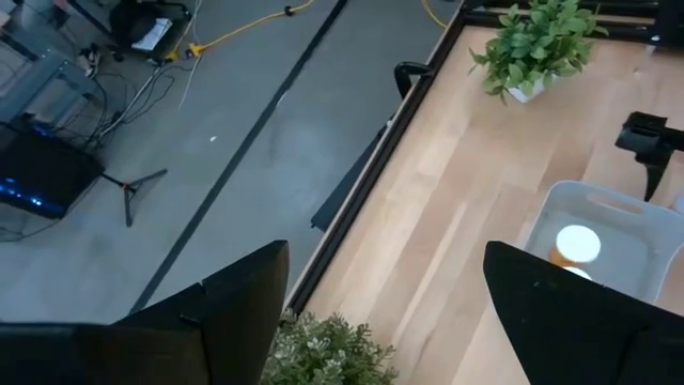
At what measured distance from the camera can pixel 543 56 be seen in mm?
472

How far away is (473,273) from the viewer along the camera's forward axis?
1.640ft

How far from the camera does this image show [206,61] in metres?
2.60

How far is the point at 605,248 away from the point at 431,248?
22.9cm

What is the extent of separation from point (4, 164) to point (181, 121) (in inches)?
39.93

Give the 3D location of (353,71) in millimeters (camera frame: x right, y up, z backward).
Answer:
(48, 743, -2051)

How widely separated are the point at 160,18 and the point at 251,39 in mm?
916

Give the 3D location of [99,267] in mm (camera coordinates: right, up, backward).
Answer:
(-1431, -418, -1998)

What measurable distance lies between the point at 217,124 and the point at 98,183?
0.96 m

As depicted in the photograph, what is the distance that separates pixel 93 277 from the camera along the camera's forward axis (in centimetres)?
197.8

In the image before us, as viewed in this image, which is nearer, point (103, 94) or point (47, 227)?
point (47, 227)

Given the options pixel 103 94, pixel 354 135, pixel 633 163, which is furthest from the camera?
pixel 103 94

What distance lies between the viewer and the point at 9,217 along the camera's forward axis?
250.0 centimetres

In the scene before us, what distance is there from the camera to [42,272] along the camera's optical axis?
2.14 m

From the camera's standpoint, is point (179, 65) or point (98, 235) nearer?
point (98, 235)

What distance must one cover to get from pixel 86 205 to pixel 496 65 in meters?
2.67

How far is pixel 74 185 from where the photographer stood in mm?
2369

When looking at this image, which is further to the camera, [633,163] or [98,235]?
[98,235]

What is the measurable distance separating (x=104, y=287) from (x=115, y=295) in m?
0.12

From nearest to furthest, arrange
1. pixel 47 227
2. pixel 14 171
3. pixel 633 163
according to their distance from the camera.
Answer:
pixel 633 163 → pixel 14 171 → pixel 47 227

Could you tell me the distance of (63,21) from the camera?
8.393 ft

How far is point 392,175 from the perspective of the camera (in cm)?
61.0

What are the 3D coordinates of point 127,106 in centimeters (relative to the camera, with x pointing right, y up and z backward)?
(-169.0, 69.8, -266.4)
